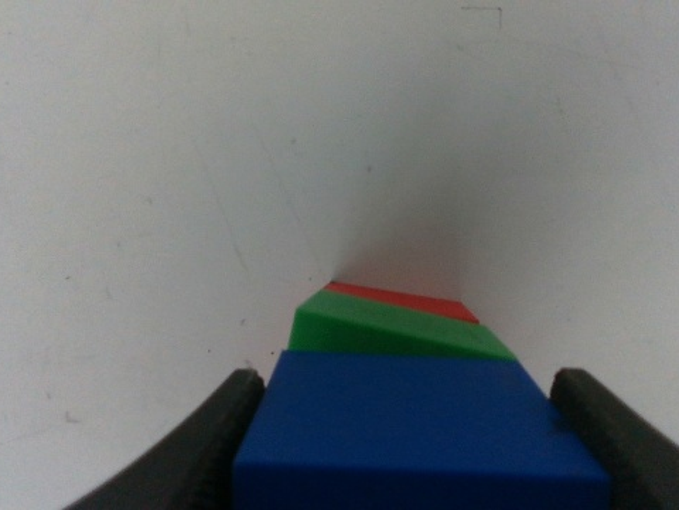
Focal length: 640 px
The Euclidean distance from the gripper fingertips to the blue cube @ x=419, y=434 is 1.7 centimetres.
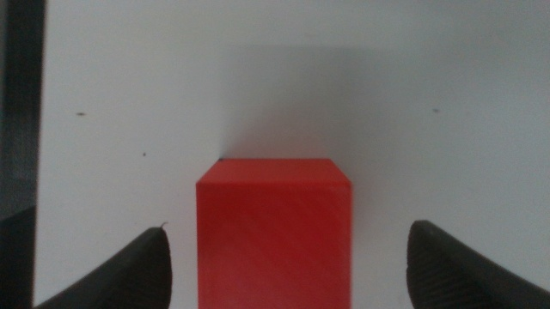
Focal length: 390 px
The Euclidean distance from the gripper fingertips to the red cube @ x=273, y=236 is 0.9 centimetres.
